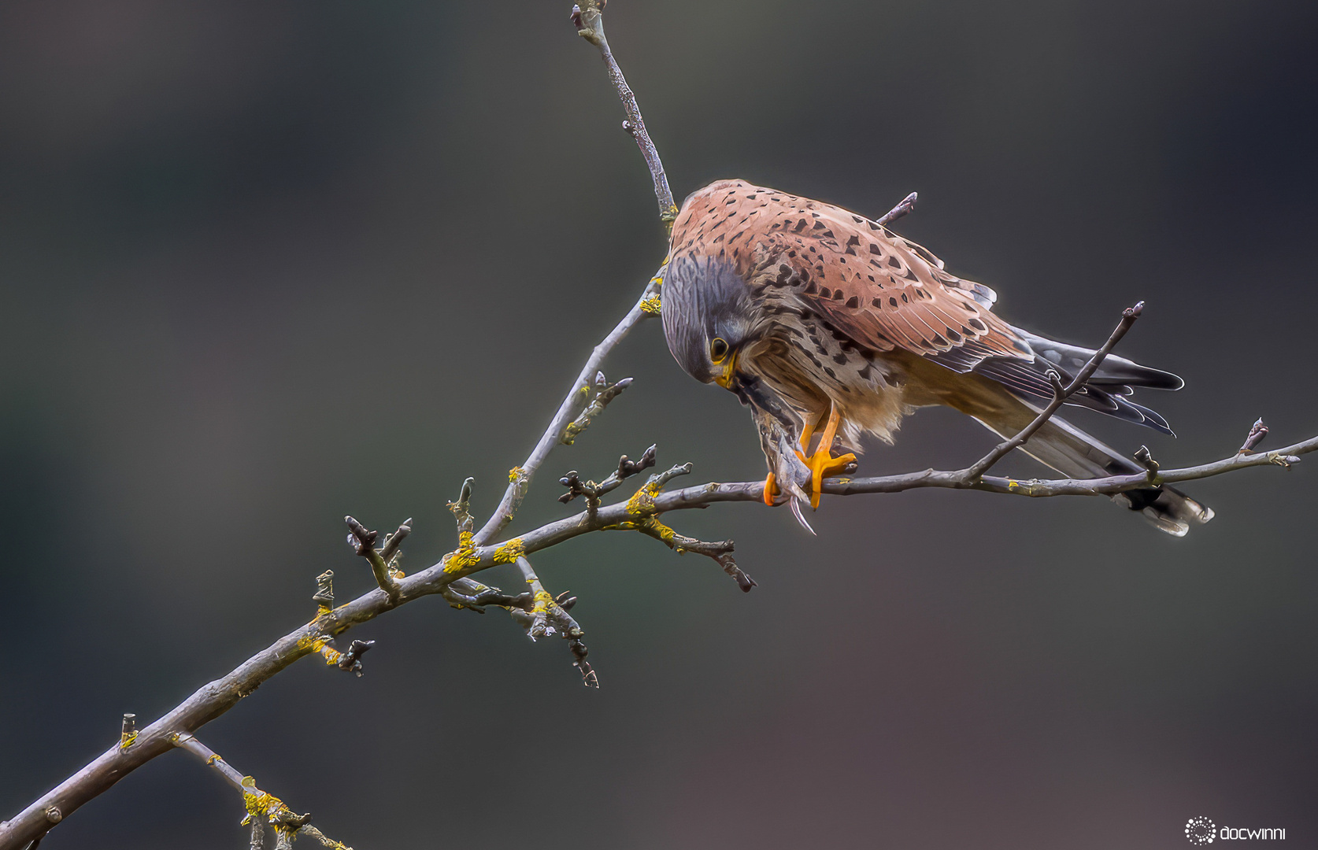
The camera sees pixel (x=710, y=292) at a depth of 18.2 in.
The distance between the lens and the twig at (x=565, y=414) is 20.4 in.
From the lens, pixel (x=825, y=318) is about 19.0 in away.
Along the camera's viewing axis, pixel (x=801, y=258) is 18.9 in out.
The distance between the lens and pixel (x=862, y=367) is 19.5 in.
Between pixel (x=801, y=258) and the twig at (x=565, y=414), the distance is 5.2 in.
